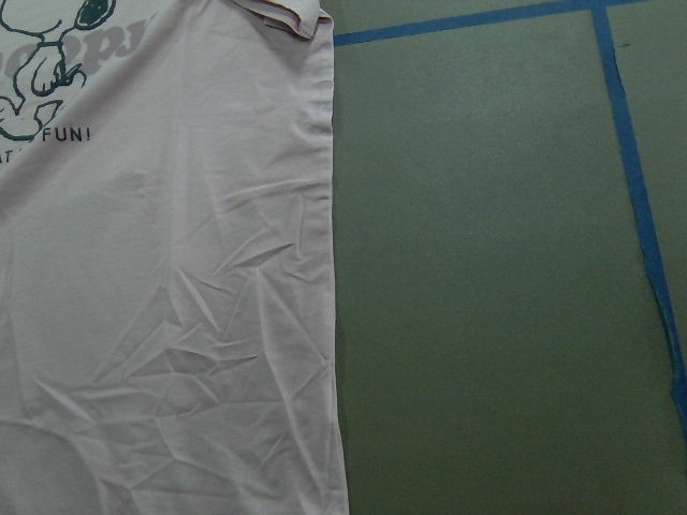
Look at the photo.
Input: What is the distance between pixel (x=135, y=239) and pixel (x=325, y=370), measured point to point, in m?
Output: approximately 0.162 m
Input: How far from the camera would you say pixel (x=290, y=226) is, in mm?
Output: approximately 327 mm
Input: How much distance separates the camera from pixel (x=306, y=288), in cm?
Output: approximately 31.3 cm
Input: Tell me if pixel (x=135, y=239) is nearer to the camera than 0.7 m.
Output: yes
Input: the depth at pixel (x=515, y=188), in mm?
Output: approximately 309 mm
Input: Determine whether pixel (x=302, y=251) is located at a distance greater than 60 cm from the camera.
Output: no
